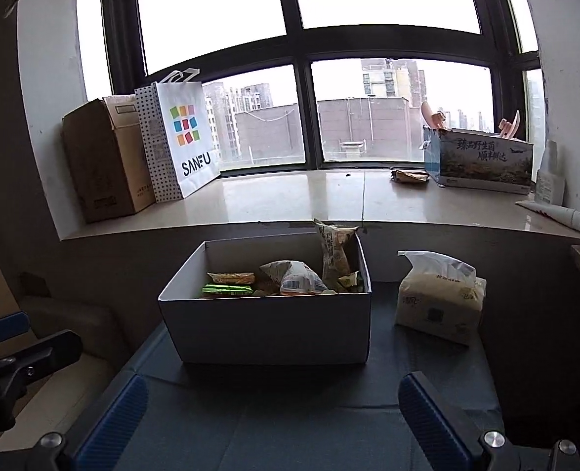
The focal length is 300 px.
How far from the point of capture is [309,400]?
345 mm

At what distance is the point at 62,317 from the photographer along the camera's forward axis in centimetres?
81.2

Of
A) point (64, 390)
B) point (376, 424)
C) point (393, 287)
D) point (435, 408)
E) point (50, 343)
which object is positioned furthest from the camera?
point (64, 390)

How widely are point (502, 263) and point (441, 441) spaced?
567mm

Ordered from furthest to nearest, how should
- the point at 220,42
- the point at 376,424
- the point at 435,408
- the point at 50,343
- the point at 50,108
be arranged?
1. the point at 220,42
2. the point at 50,108
3. the point at 376,424
4. the point at 50,343
5. the point at 435,408

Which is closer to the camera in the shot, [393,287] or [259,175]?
[393,287]

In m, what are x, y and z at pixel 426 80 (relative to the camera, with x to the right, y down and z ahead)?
(0.480, -0.568, 0.898)

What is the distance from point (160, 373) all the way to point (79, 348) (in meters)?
0.328

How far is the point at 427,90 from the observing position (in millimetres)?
913

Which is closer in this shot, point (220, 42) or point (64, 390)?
point (64, 390)

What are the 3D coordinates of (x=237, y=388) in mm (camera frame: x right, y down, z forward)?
(-70, 207, 372)

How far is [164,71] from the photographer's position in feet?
3.519

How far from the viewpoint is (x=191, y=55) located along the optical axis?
3.433 ft

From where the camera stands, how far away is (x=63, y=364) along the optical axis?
0.377 feet

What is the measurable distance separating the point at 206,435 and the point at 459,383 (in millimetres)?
340

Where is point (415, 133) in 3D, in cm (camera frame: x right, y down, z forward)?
(44.8, -38.3, 99.0)

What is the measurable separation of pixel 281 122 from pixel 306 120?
10.8 centimetres

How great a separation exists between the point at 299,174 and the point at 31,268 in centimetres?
113.5

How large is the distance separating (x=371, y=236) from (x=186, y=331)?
367 millimetres

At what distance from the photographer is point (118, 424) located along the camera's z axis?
72 mm

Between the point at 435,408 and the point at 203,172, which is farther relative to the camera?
the point at 203,172

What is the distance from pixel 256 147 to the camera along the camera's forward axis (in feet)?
3.799

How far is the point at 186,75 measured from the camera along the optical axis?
0.931 m
